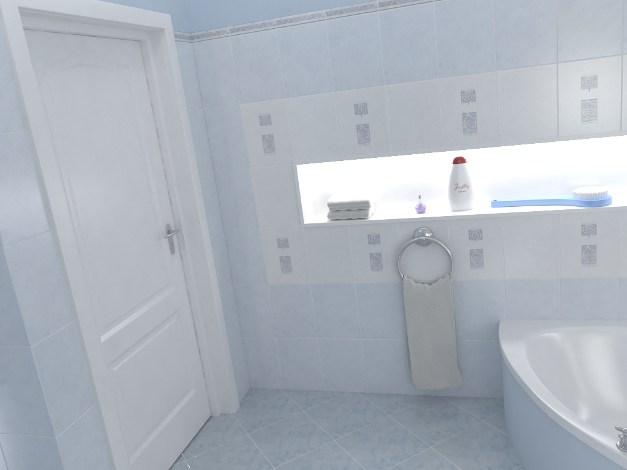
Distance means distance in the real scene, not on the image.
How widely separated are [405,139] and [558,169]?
0.77 meters

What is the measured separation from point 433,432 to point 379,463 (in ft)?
1.12

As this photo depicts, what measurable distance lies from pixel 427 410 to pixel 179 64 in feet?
7.09

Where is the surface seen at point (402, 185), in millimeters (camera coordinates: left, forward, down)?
(-476, 2900, -263)

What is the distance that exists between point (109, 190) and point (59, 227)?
49cm

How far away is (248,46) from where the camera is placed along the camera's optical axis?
2.73 metres

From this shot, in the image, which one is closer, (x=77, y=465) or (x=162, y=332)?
(x=77, y=465)

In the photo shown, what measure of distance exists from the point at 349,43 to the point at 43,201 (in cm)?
155

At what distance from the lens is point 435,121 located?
2.58 m

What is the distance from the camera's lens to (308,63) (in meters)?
2.67

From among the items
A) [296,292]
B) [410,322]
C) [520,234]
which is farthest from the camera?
[296,292]

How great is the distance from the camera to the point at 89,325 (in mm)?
1964

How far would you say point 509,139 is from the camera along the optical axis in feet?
8.23

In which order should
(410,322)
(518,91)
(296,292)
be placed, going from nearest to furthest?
(518,91) → (410,322) → (296,292)

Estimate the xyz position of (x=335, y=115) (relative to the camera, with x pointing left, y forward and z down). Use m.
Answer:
(-0.11, 2.70, -0.59)

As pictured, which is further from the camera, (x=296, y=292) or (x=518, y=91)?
(x=296, y=292)

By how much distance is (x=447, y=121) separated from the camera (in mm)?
2564

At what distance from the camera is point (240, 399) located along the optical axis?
316cm

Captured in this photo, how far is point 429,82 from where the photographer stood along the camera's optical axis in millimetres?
2540

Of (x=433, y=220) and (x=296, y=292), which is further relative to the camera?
(x=296, y=292)

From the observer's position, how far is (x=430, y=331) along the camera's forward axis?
111 inches

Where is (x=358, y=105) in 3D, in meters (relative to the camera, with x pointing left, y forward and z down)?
(-0.22, 2.66, -0.63)

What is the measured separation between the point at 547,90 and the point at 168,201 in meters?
1.86
